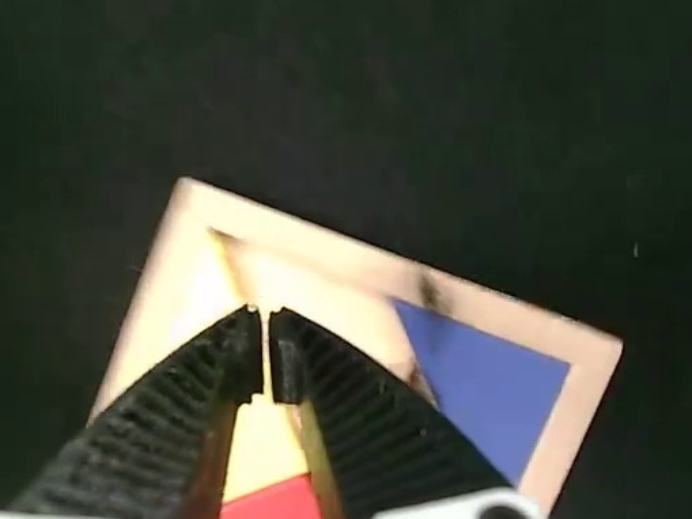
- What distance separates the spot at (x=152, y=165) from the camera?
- About 17.5 cm.
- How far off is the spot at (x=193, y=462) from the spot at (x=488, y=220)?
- Estimated: 10.9 cm.
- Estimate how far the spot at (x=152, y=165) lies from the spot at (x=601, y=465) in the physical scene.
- Approximately 14.8 cm.
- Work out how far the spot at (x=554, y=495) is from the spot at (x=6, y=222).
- 17.2 cm
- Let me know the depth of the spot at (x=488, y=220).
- It's about 16.9 cm away.
